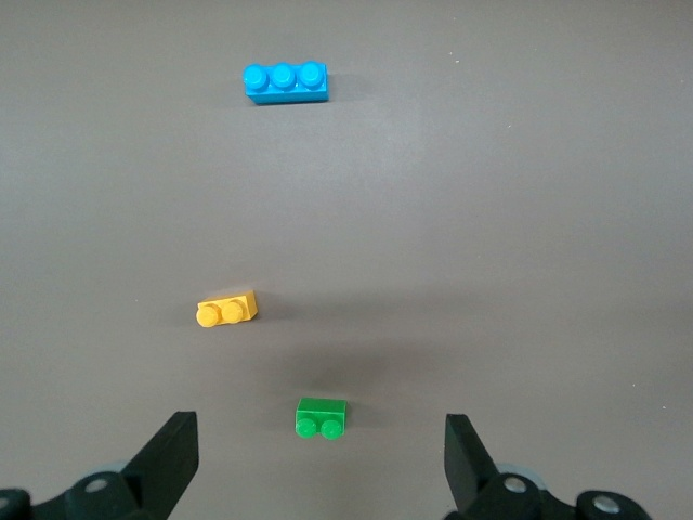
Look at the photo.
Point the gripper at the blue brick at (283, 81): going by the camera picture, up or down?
It's up.
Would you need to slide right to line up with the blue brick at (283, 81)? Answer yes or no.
no
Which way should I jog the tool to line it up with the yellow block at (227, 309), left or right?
Left, that's it.
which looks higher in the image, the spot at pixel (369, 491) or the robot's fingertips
The robot's fingertips are higher in the image.
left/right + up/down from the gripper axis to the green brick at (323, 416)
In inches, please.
Go 1.0 inches left and 6.4 inches down.
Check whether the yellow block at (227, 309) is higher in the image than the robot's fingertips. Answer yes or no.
Yes.
